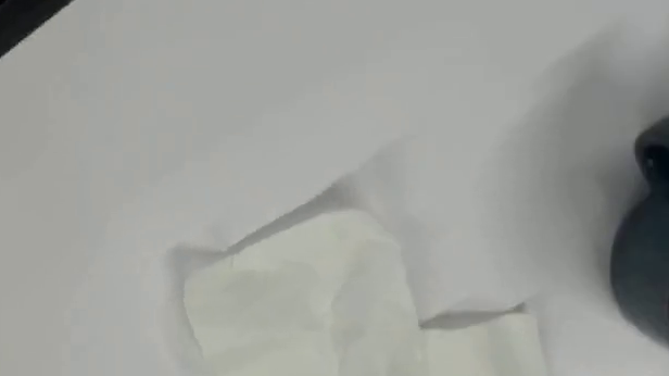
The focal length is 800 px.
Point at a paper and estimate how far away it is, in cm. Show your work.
Position in the image: (300, 306)
Endpoints: (205, 359), (413, 304)
Apparent span = √((413 − 205)² + (359 − 304)²) = 215 px
Real span ≈ 11.6 cm
Distance from the camera = focal length × real span / apparent span = 800 × 11.6 / 215 = 43.2 cm
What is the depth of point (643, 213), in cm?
38.9
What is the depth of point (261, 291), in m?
0.432
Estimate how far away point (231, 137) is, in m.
0.422
